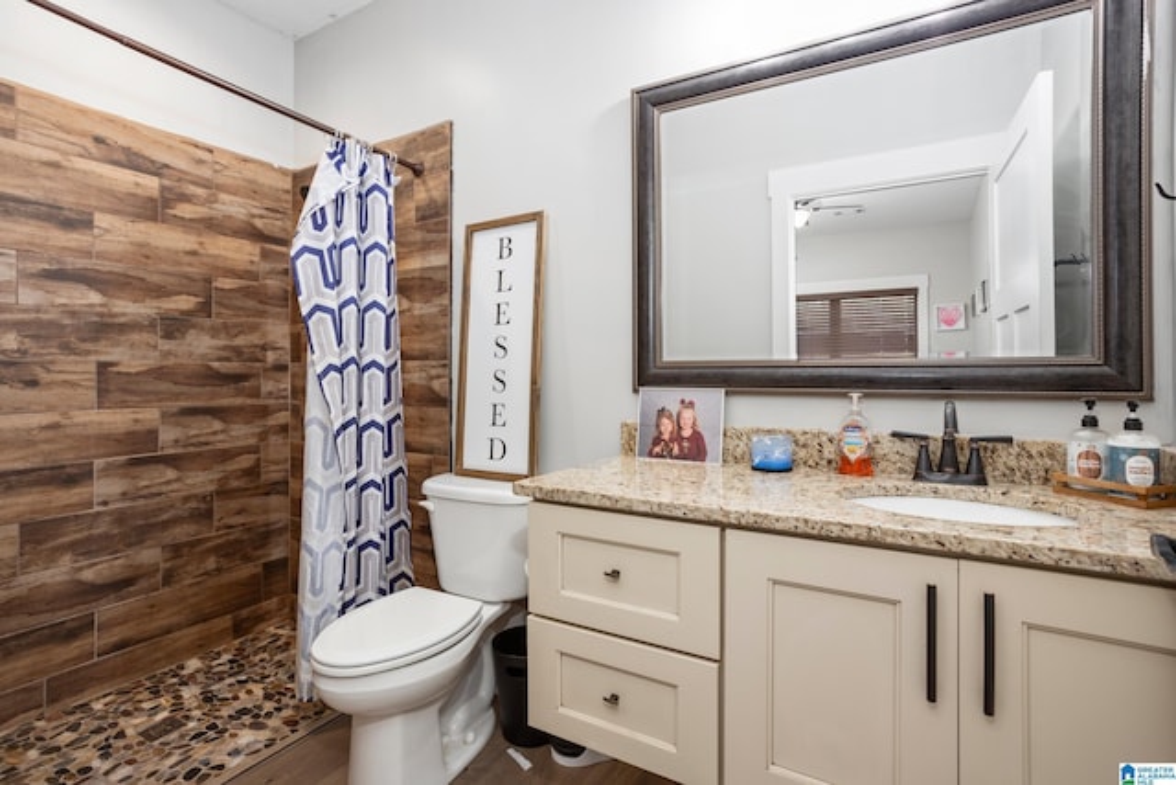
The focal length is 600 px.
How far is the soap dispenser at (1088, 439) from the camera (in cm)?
123.7
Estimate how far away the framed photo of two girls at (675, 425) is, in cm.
177.1
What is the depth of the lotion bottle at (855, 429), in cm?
150.0
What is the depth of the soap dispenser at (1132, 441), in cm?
115.5
